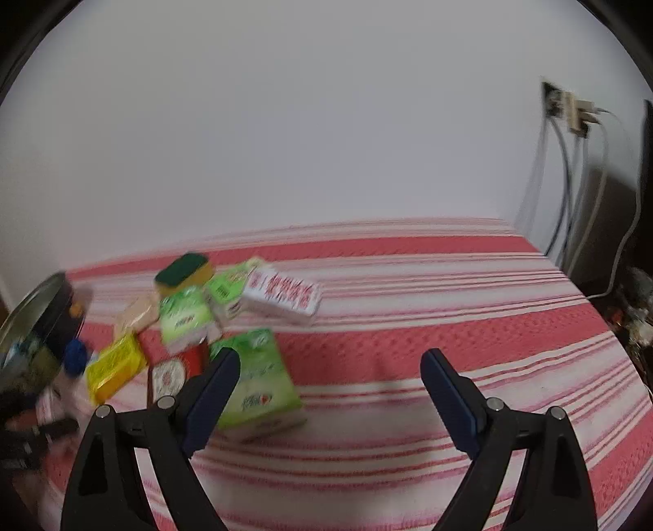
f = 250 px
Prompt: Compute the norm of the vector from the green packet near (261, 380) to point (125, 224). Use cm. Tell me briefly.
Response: Straight-line distance, the green packet near (261, 380) to point (125, 224): 45.7 cm.

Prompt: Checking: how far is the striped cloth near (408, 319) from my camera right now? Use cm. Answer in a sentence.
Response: From where the picture was taken, the striped cloth near (408, 319) is about 23.5 cm away.

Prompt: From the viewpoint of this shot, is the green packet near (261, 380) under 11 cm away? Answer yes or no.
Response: No.

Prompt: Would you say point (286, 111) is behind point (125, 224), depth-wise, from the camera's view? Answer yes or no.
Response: No.

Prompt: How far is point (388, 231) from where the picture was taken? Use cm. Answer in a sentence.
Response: The range from the camera to point (388, 231) is 38.4 cm.

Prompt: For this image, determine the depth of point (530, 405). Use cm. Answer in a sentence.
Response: Point (530, 405) lies at roughly 14.1 cm from the camera.

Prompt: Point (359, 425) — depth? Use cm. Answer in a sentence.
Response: Point (359, 425) is at a depth of 15.6 cm.

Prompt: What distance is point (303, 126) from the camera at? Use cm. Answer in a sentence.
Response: From the viewpoint of this photo, point (303, 126) is 31.3 cm away.

